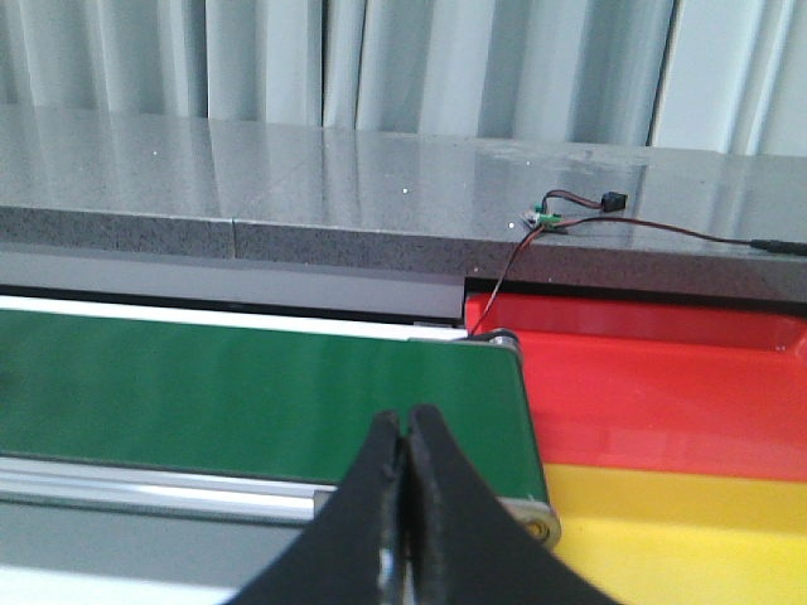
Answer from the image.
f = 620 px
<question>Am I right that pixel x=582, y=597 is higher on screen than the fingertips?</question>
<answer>No</answer>
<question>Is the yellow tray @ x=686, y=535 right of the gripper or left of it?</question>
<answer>Right</answer>
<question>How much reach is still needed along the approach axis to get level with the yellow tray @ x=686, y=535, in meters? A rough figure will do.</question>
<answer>0.20 m</answer>
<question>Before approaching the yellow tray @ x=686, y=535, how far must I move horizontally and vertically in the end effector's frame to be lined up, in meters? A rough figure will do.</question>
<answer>Right by 0.16 m, down by 0.19 m</answer>
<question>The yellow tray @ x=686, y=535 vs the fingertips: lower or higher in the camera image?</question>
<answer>Lower</answer>
